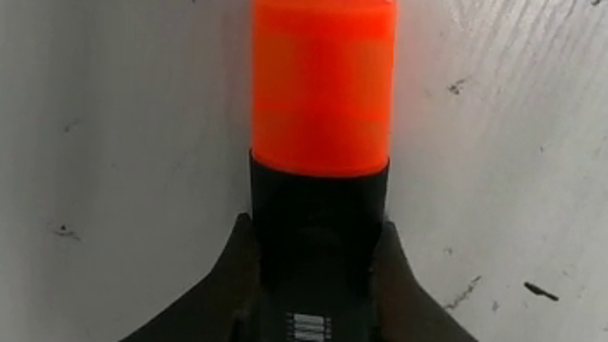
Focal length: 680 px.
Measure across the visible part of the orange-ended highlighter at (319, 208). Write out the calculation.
Physical span ≈ 2.6 cm
Opposite edges: (252, 207), (383, 209)
Span in pixels = √((383 - 252)² + (209 - 207)²) = 131 px
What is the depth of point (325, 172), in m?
0.124
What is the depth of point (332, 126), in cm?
12.1
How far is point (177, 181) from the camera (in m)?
0.146
